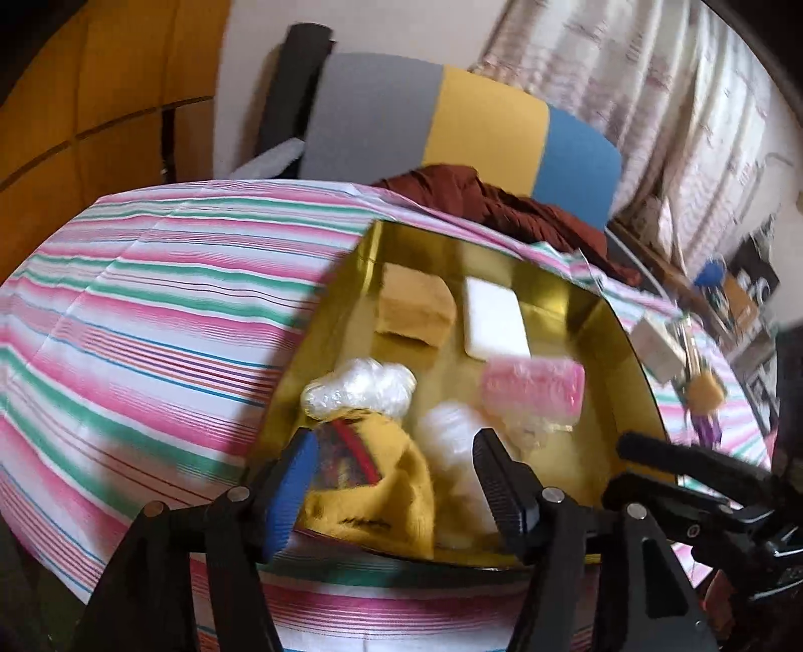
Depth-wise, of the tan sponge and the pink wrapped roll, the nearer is the pink wrapped roll.
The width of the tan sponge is 0.061 metres.
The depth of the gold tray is 0.301 metres.
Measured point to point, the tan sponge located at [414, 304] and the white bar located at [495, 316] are 0.084 metres apart.
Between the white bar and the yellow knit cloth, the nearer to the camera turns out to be the yellow knit cloth.
